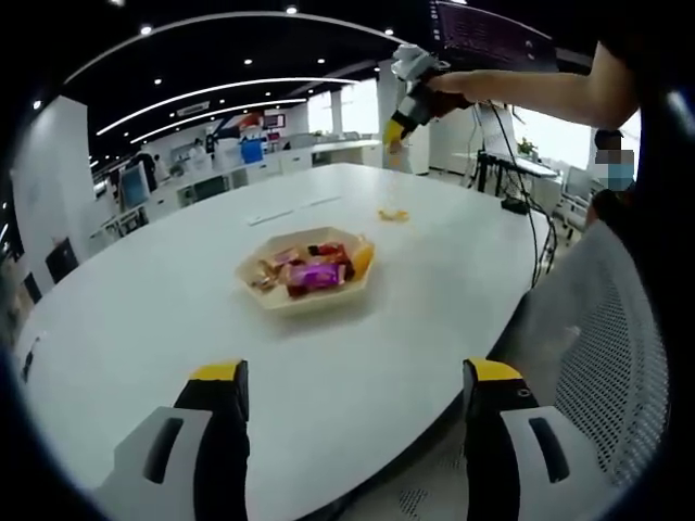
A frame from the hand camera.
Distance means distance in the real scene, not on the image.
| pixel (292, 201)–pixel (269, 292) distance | 45 cm. |
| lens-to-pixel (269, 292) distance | 30 cm. |
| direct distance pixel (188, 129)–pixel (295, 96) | 324 cm. |
